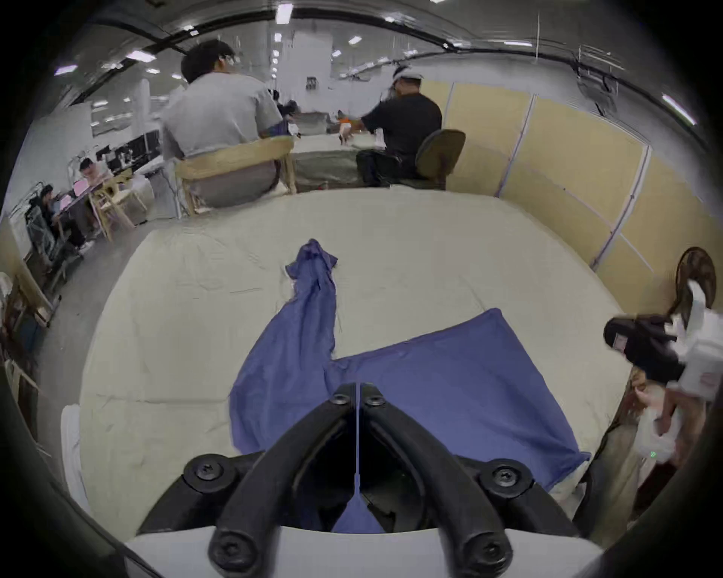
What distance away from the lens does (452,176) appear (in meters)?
1.925

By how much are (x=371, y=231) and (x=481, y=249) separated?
1.177 feet

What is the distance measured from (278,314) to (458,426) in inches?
14.40

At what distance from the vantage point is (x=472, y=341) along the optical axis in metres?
0.379

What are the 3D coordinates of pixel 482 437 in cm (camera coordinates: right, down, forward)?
(19.3, 23.6, 25.4)

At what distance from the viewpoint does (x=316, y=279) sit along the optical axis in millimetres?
431

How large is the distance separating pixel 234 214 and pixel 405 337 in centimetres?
69.6

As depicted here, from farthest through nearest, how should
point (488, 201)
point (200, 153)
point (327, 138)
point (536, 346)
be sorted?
point (327, 138), point (488, 201), point (200, 153), point (536, 346)

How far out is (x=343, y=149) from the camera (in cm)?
147.1

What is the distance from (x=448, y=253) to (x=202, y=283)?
2.126ft

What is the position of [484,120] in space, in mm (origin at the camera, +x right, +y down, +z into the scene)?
(1113, -1545, 1325)

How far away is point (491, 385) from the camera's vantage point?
0.317m

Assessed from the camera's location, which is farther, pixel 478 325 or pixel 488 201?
pixel 488 201

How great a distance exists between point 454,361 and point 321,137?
8.362ft

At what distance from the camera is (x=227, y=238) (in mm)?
539

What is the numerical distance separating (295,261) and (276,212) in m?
0.300

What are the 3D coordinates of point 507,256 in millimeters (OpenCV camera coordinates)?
(488, -112, 610)

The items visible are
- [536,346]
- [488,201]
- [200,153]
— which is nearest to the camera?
[536,346]

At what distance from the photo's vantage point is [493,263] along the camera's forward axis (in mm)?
570

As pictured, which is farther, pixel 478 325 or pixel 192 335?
pixel 478 325

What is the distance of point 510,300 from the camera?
1.536 ft

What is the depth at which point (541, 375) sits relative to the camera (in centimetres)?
32.5

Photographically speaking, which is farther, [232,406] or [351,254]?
[351,254]
